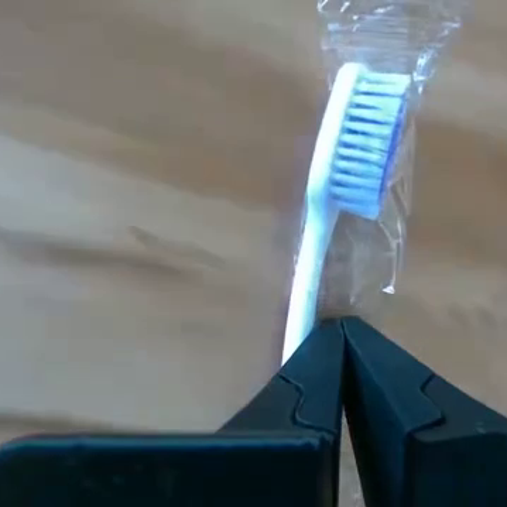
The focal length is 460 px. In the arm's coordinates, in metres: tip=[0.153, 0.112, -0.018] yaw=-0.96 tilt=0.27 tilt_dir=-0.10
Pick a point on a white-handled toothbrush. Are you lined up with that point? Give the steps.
White-handled toothbrush: pixel (336, 211)
Spot straight below the gripper: (347, 330)
Gap right in the image ≈ -0.004 m
Gap up in the image ≈ 0.029 m
Image right, in the arm's axes = (cos(yaw), sin(yaw)) = (cos(-0.96), sin(-0.96)) = (0.574, -0.819)
Image up, in the arm's axes = (-sin(yaw), cos(yaw)) = (0.819, 0.574)
Move = gap right × image right + gap up × image up = -0.004 × (0.574, -0.819) + 0.029 × (0.819, 0.574) = (0.021, 0.020) m
Target = tip + move = (0.153, 0.112) + (0.021, 0.020) = (0.174, 0.132) m
Distance to move = √(0.021² + 0.020²) = 0.029 m
Lined up (within 0.02 m)? 0.029 ≥ 0.02, so no
